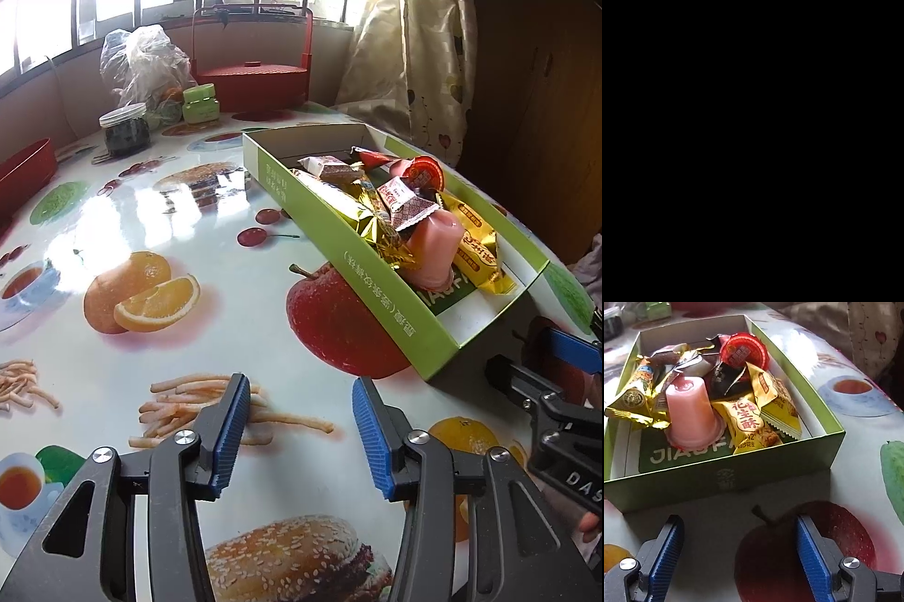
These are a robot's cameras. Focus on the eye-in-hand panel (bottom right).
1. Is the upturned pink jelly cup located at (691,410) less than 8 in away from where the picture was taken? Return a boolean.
true
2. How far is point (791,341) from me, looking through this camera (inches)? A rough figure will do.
approximately 11 in
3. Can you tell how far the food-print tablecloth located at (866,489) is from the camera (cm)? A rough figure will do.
approximately 14 cm
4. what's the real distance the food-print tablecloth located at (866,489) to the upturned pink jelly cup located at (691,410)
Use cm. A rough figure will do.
approximately 13 cm
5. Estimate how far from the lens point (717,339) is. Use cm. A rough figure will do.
approximately 25 cm
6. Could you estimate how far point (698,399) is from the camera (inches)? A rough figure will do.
approximately 6 in
